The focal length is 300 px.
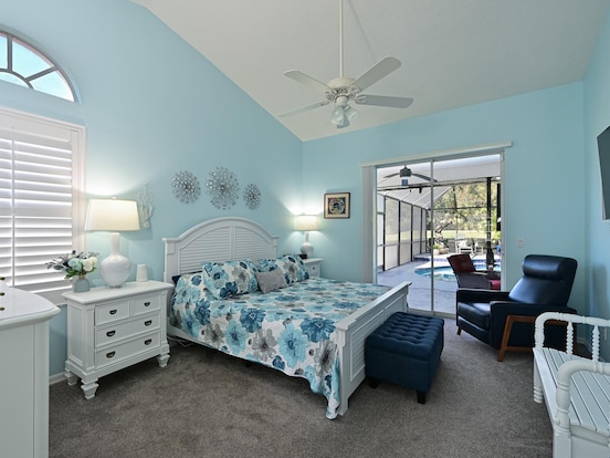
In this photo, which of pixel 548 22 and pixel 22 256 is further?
pixel 548 22

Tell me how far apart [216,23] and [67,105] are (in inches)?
72.0

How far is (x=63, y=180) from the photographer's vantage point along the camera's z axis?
2590 millimetres

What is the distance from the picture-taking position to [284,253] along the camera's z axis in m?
5.26

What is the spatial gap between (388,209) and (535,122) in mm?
2368

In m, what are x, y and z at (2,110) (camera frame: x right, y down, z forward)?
(-2.34, -0.92, 2.22)

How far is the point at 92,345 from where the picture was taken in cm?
230

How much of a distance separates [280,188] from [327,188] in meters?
0.89

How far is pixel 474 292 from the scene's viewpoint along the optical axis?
3664 mm

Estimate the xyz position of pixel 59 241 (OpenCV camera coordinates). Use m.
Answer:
(-2.17, 0.11, 2.56)

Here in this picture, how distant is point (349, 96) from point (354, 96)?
2.2 inches

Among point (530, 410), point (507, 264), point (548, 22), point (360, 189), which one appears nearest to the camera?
point (530, 410)

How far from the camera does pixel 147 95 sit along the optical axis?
10.5 ft

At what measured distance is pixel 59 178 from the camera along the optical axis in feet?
8.40

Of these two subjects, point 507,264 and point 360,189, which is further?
point 360,189

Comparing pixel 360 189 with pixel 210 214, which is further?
pixel 360 189

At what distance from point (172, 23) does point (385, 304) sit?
390cm

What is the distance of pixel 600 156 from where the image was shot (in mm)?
2715

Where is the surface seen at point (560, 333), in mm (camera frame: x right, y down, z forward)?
(2385, 977, 2918)

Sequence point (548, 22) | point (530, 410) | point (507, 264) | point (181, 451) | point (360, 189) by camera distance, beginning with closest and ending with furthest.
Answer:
point (181, 451), point (530, 410), point (548, 22), point (507, 264), point (360, 189)

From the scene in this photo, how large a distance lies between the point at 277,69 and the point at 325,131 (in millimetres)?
1572

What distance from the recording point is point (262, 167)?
4.78 meters

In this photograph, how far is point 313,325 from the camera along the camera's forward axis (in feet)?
7.53
